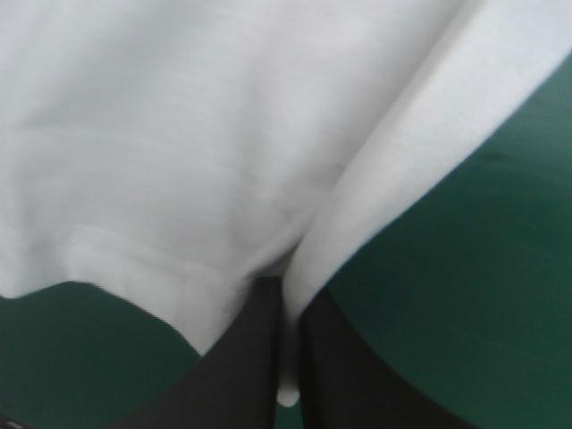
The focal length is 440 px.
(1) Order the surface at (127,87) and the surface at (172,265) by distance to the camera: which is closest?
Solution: Closer: the surface at (127,87)
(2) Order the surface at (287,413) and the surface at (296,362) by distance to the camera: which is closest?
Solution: Closer: the surface at (296,362)
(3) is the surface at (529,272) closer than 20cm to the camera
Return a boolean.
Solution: True
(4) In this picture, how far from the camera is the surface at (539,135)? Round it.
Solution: That's 9cm.
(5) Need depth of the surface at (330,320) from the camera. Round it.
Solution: Roughly 9cm.
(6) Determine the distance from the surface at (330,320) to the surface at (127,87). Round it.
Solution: roughly 7cm
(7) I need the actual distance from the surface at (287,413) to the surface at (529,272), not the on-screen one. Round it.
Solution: The distance is about 9cm.
